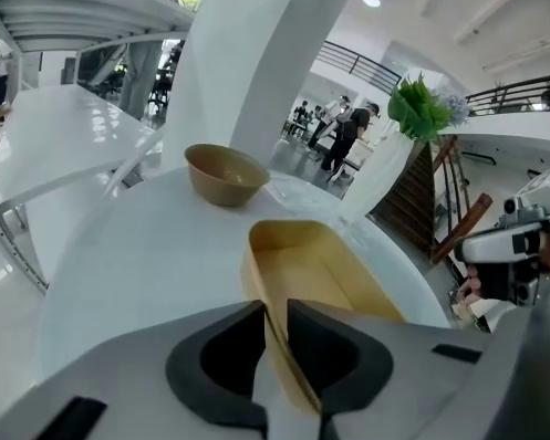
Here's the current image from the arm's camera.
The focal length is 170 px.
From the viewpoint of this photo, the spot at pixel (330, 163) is 2.687m away.
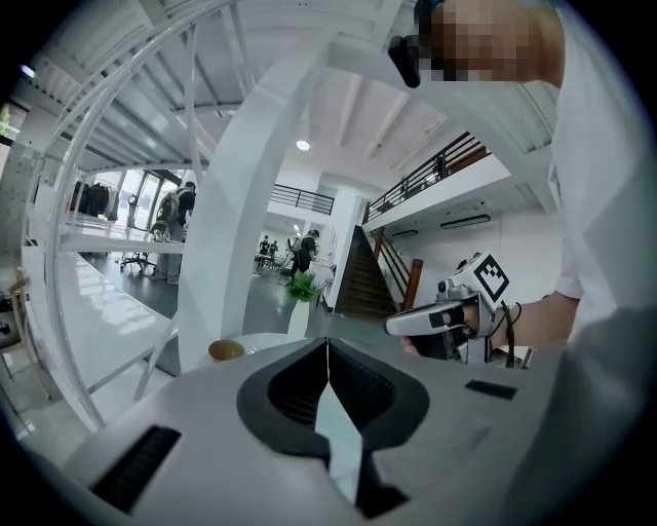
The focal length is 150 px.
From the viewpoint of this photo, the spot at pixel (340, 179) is 5.576m away.
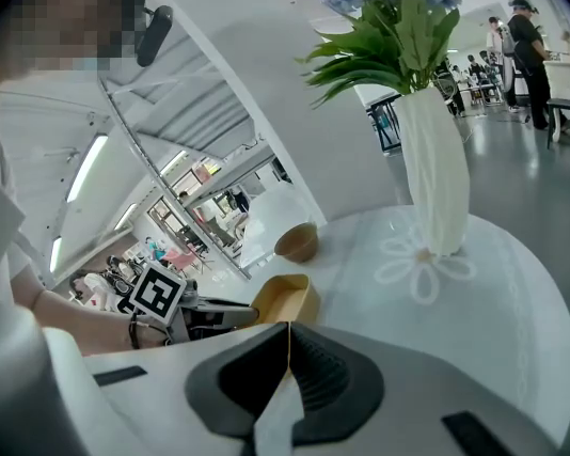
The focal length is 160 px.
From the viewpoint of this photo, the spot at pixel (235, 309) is 0.235m away.
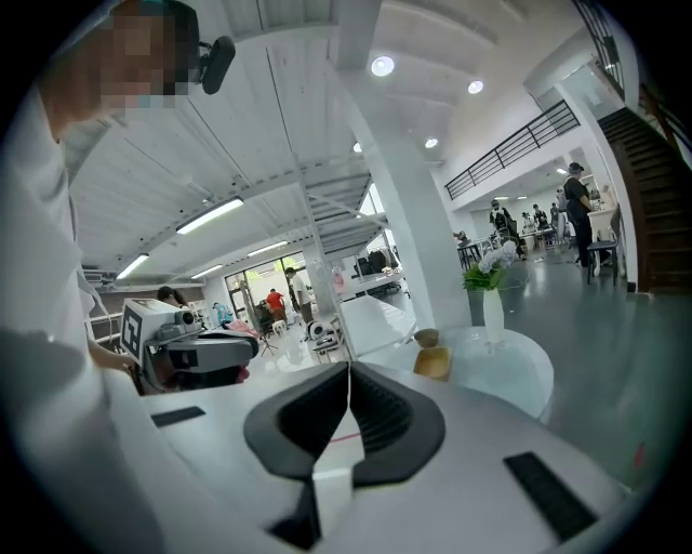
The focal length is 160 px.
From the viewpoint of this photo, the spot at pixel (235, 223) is 2.907m away.
